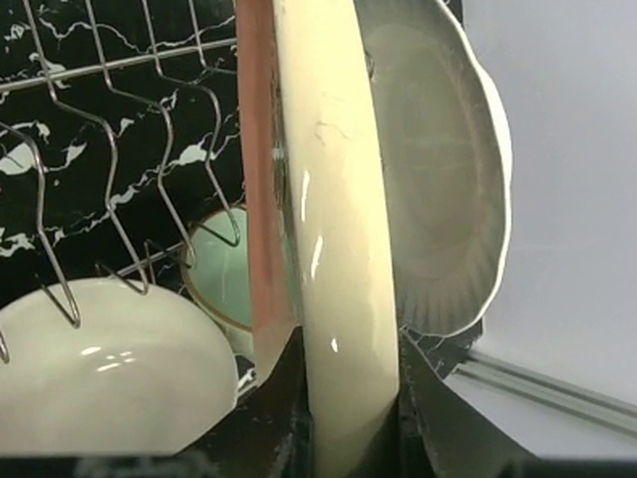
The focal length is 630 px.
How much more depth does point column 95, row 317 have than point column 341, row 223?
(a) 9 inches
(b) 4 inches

a

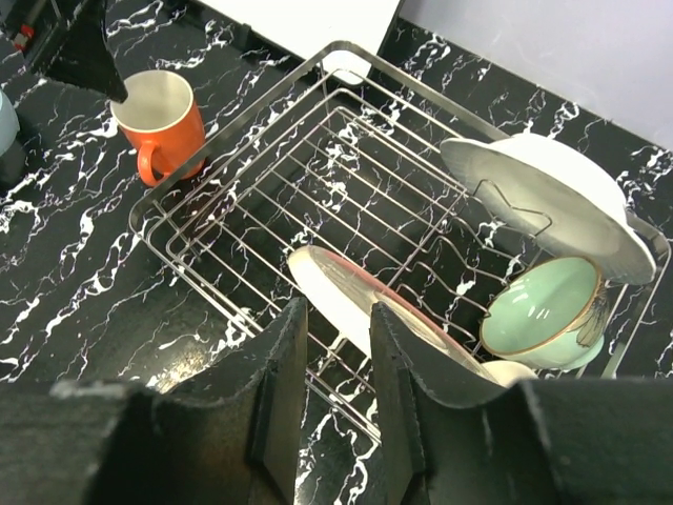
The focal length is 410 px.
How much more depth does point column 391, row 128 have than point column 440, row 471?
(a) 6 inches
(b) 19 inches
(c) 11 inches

b

